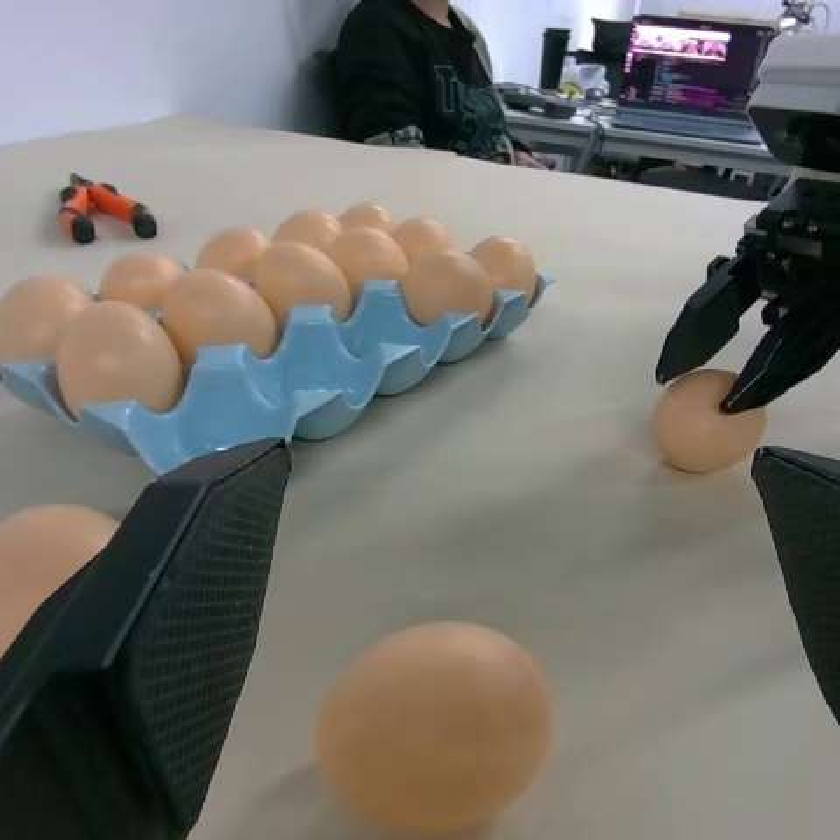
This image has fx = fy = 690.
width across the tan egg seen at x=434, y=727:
0.047 m
